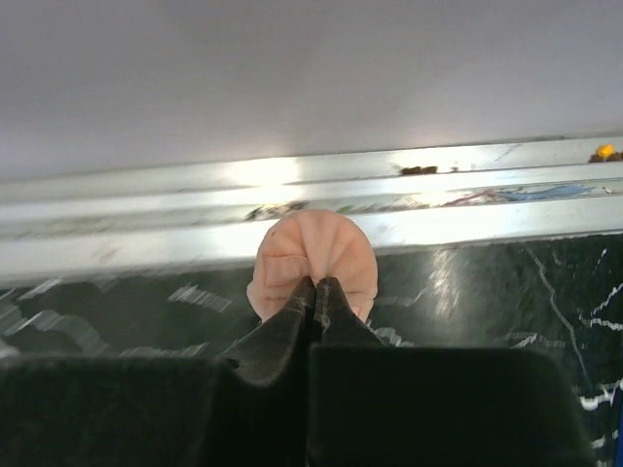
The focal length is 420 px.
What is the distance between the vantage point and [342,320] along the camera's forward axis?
101 mm

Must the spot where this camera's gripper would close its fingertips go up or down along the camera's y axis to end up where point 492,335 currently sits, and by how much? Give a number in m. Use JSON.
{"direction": "down", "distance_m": 0.034}

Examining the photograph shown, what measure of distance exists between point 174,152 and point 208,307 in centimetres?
8.0

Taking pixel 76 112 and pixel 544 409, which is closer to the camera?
pixel 544 409

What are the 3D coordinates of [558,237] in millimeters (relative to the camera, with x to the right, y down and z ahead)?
(132, 2, 215)

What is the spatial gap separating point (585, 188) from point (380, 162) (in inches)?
4.76

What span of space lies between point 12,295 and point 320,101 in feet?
0.577

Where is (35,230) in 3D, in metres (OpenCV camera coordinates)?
(-0.138, -0.002, 0.220)

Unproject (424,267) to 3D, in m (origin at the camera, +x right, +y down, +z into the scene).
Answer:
(0.059, 0.017, 0.214)

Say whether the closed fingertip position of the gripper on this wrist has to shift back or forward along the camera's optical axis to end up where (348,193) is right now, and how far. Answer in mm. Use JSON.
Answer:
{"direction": "forward", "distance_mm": 80}

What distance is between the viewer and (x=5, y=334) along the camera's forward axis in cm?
21.3

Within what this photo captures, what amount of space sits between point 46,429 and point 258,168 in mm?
216

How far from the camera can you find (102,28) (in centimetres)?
11.8

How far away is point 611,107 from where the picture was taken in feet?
0.667

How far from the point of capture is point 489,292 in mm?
214

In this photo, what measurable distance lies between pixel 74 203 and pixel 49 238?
0.021m

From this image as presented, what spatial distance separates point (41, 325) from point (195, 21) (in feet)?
0.567

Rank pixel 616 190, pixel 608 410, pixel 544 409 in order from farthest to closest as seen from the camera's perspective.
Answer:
pixel 616 190, pixel 608 410, pixel 544 409

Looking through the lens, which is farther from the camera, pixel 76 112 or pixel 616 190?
pixel 616 190

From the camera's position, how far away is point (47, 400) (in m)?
0.032

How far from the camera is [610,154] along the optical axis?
25.2 cm

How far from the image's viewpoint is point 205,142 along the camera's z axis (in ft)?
0.682

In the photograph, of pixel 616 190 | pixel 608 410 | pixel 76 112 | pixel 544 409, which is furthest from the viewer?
pixel 616 190

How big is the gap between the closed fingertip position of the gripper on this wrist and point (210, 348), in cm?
9.2

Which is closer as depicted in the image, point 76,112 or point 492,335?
point 76,112

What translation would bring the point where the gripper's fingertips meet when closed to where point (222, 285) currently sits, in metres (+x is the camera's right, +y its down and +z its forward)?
(-0.046, 0.007, 0.065)

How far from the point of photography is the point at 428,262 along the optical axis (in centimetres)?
21.4
